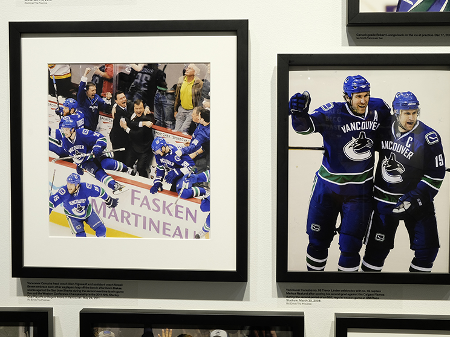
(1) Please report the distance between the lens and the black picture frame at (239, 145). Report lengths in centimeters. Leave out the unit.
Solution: 112.6
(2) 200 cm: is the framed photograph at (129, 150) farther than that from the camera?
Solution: no
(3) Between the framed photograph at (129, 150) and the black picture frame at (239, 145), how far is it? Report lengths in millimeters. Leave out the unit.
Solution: 266
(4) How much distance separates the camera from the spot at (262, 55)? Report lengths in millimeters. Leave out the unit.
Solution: 1144
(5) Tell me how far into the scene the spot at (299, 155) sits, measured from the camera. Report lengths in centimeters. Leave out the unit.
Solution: 113.5
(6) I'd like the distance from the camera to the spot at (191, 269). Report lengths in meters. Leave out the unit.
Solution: 1.139
